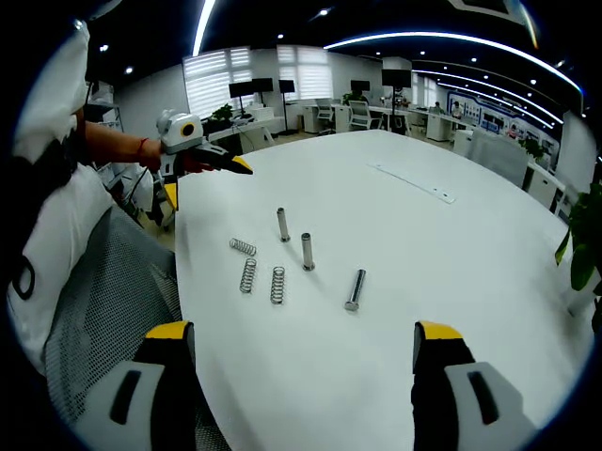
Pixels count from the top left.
Work out how far the point at (371, 89) is from the point at (262, 172). I need it in m.
6.30 m
How far apart are the point at (371, 79) and the point at (210, 90) in real space, point to point (m)?
4.81 m
How much distance separates the camera from the point at (371, 89) (m)?
4.71 m
I want the depth gap: how far behind the point at (262, 172) is the point at (166, 211) (m)?
1.16 m
How far off is the point at (368, 146) from whoever took this picture (m)?
0.77 m
the point at (276, 138) further than 3 m from cam
Return a boolean.
true
Determine whether the point at (371, 79) is positioned farther from the camera than the point at (210, 90). Return a boolean.
true
